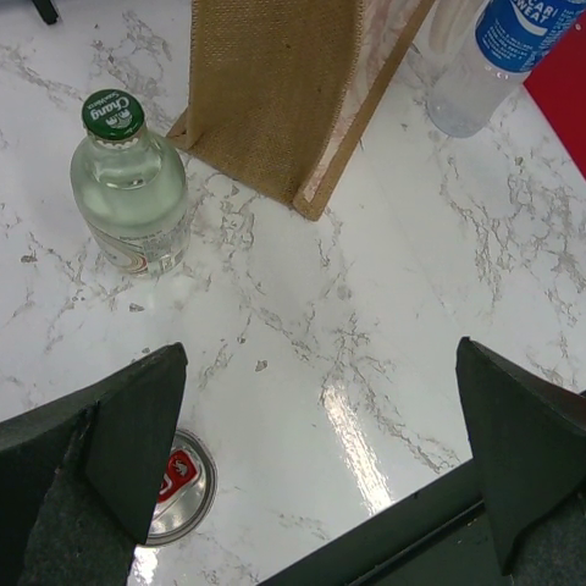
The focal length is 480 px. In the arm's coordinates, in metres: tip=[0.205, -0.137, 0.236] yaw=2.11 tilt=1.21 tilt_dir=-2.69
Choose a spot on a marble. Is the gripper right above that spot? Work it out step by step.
Marble: pixel (319, 330)
Where the gripper would land: (252, 412)
Gap right in the image ≈ 0.051 m
Gap up in the image ≈ 0.066 m
Image right, in the arm's axes = (cos(yaw), sin(yaw)) = (cos(2.11), sin(2.11)) = (-0.513, 0.858)
Image up, in the arm's axes = (-sin(yaw), cos(yaw)) = (-0.858, -0.513)
Move = gap right × image right + gap up × image up = 0.051 × (-0.513, 0.858) + 0.066 × (-0.858, -0.513) = (-0.083, 0.010) m
New position = tip + move = (0.205, -0.137) + (-0.083, 0.010) = (0.122, -0.127) m
Length of the move = √((-0.083)² + 0.010²) = 0.084 m
Lined up (within 0.02 m)? 0.084 ≥ 0.02, so no
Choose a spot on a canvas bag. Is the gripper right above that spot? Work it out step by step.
Canvas bag: pixel (291, 76)
Where the gripper would land: (252, 412)
Gap right in the image ≈ 0.003 m
Gap up in the image ≈ 0.198 m
Image right, in the arm's axes = (cos(yaw), sin(yaw)) = (cos(2.11), sin(2.11)) = (-0.513, 0.858)
Image up, in the arm's axes = (-sin(yaw), cos(yaw)) = (-0.858, -0.513)
Move = gap right × image right + gap up × image up = 0.003 × (-0.513, 0.858) + 0.198 × (-0.858, -0.513) = (-0.171, -0.099) m
New position = tip + move = (0.205, -0.137) + (-0.171, -0.099) = (0.034, -0.236) m
Length of the move = √((-0.171)² + (-0.099)²) = 0.198 m
Lined up (within 0.02 m)? 0.198 ≥ 0.02, so no
